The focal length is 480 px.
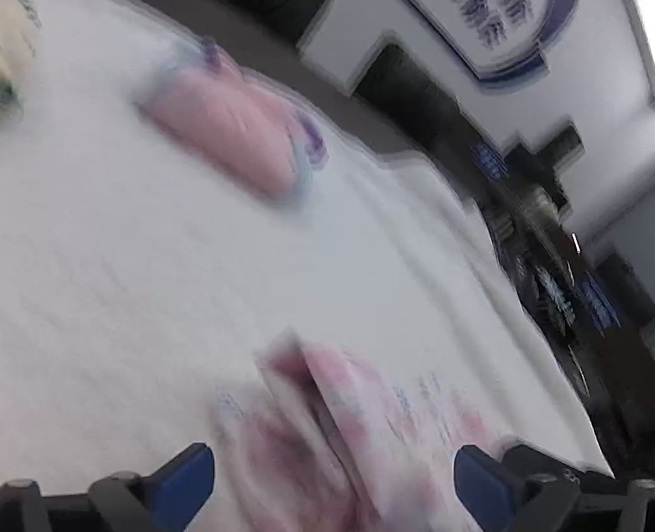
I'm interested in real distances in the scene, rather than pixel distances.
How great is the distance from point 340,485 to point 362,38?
9.488ft

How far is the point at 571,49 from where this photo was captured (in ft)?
9.786

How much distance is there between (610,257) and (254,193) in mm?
2599

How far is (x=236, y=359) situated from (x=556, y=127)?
12.987 ft

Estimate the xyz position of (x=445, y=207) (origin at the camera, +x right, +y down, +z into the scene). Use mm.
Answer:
(183, -94, 736)

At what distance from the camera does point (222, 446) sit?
0.586 feet

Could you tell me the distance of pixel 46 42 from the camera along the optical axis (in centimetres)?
28.3

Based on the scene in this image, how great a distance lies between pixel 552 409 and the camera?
1.859 ft

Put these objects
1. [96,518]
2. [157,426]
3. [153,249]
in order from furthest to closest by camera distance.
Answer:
[153,249], [157,426], [96,518]

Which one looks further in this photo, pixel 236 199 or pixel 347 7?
pixel 347 7

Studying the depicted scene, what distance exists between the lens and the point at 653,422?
2.690 feet

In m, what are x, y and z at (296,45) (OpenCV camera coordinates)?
(-0.112, -0.788, 1.591)

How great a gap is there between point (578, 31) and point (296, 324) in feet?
11.888

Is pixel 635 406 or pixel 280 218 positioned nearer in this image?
pixel 280 218

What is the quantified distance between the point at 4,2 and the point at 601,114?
168.41 inches

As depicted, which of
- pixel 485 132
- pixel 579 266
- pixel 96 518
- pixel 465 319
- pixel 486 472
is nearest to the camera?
pixel 96 518

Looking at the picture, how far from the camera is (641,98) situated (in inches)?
135.15

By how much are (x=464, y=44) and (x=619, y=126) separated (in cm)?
186.3

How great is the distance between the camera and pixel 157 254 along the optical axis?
0.756ft

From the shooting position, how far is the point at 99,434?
144mm

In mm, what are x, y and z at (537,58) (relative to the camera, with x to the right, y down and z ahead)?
(1464, -1537, 3002)

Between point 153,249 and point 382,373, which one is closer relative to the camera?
point 153,249

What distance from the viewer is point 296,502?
0.536 ft
